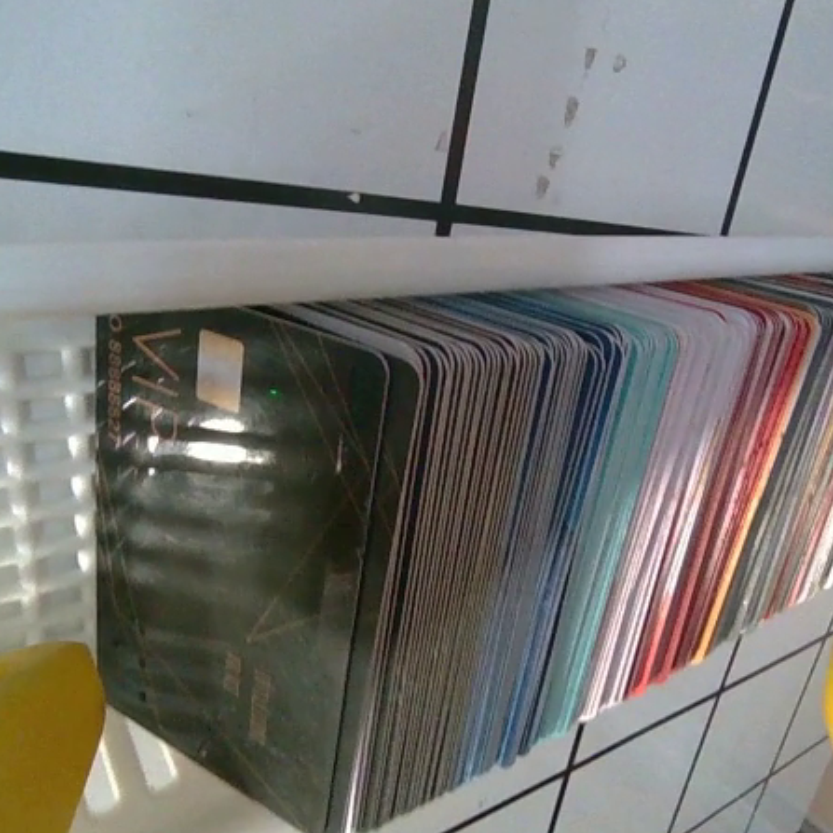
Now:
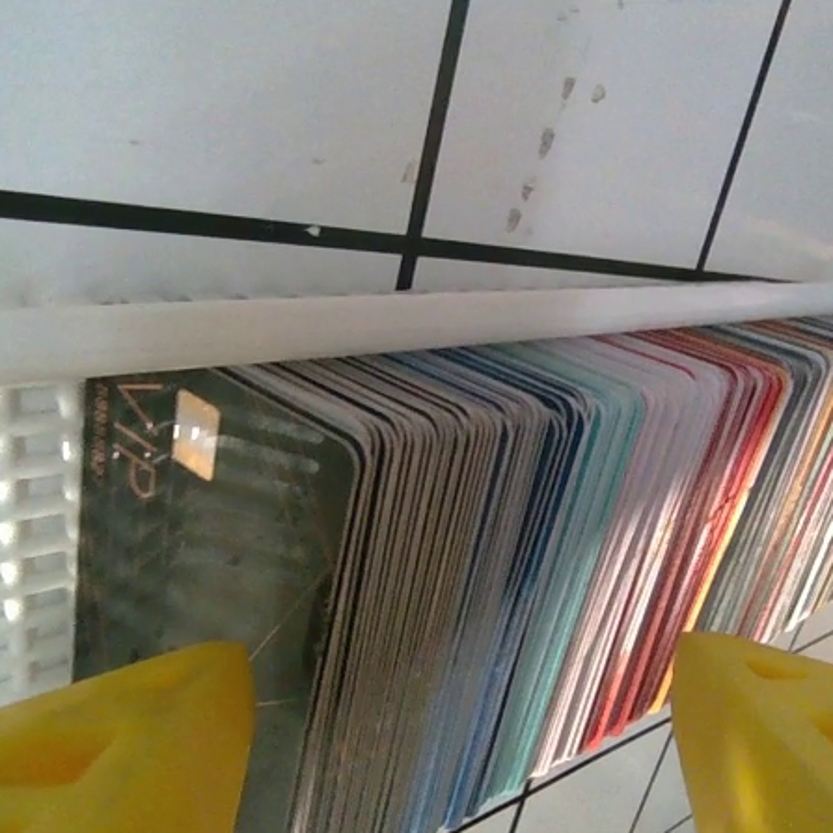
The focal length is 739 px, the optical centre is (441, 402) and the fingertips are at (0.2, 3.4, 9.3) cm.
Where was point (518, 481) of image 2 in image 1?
[561, 412]
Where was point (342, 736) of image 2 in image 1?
[402, 659]
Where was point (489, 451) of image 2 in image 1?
[533, 381]
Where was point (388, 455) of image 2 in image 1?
[440, 377]
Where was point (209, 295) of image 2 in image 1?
[252, 238]
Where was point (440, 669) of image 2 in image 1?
[492, 598]
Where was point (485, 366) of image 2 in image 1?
[523, 308]
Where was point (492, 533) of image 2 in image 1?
[538, 463]
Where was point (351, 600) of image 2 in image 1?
[407, 520]
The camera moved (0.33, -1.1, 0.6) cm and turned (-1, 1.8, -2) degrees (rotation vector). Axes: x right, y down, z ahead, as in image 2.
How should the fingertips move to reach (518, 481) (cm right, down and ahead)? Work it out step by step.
Match in image 1: (561, 412)
Lens distortion: small
Corrected for the turn = (561, 412) rotated by (1, -1.8, 2) degrees = (537, 403)
Parallax in y = 403 - 481 = -78 px
Pixels from centre = 403 - 402 = 1 px
Depth = (focal length * move down - pixels from centre * move ahead) / parallax = (739 * (-1.1) - 1 * 0.6) / (-78) = (-812.9 - 0.6) / (-78) = -813.5 / (-78) = 10.4 cm
Right of the camera = (x - centre x) * depth / focal length = (518 - 441) * 10.4 / 739 = 1.1 cm
Down from the camera = (y - centre y) * depth / focal length = (481 - 402) * 10.4 / 739 = 1.1 cm
From the fingertips = (right, down, depth) - fingertips = (1.1, 1.1, 10.4) - (0.2, 3.4, 9.3) = (0.9, -2.3, 1.1) cm
Is that point where the fingertips would close? no
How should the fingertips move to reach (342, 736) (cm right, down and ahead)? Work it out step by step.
Match in image 1: (402, 659)
Lens distortion: small
Corrected for the turn = (402, 659) rotated by (1, -1.8, 2) degrees = (370, 643)
Parallax in y = 643 - 736 = -93 px
Pixels from centre = 643 - 402 = 241 px
Depth = (focal length * move down - pixels from centre * move ahead) / parallax = (739 * (-1.1) - 241 * 0.6) / (-93) = (-812.9 - 144.6) / (-93) = -957.5 / (-93) = 10.3 cm
Right of the camera = (x - centre x) * depth / focal length = (342 - 441) * 10.3 / 739 = -1.4 cm
Down from the camera = (y - centre y) * depth / focal length = (736 - 402) * 10.3 / 739 = 4.7 cm
From the fingertips = (right, down, depth) - fingertips = (-1.4, 4.7, 10.3) - (0.2, 3.4, 9.3) = (-1.6, 1.3, 1.0) cm
Is that point where the fingertips would close? maybe
